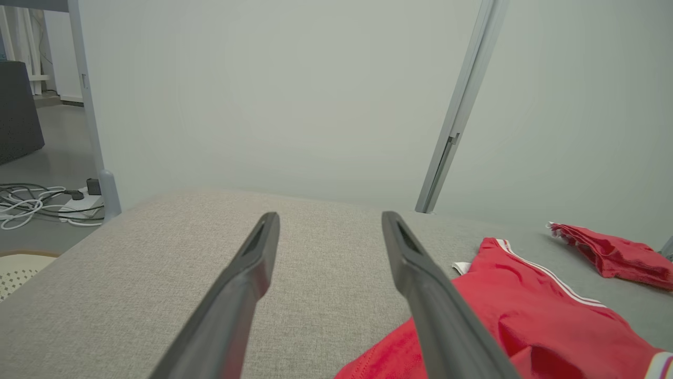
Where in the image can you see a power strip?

x=83, y=203

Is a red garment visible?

yep

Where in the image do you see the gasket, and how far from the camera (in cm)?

No gasket in view, so I can't say.

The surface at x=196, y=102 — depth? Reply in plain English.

Looking through the camera, the surface at x=196, y=102 is about 67.5 centimeters away.

